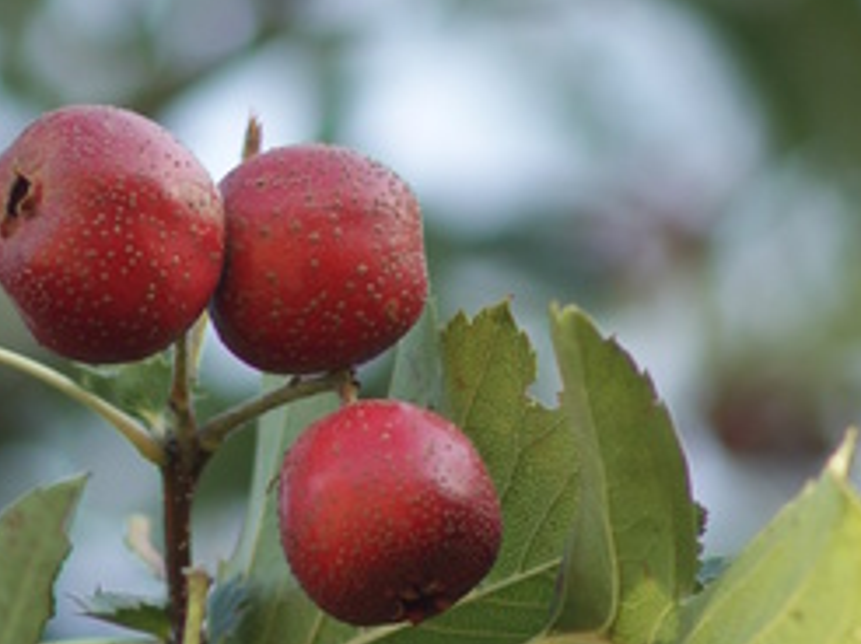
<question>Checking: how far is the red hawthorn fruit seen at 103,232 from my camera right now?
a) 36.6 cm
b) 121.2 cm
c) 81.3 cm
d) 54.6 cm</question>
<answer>a</answer>
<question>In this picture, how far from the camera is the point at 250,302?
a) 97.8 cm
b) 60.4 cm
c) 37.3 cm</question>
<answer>c</answer>
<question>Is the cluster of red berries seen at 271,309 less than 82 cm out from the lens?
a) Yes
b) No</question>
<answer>a</answer>
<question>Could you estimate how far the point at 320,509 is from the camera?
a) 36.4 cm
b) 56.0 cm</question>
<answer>a</answer>
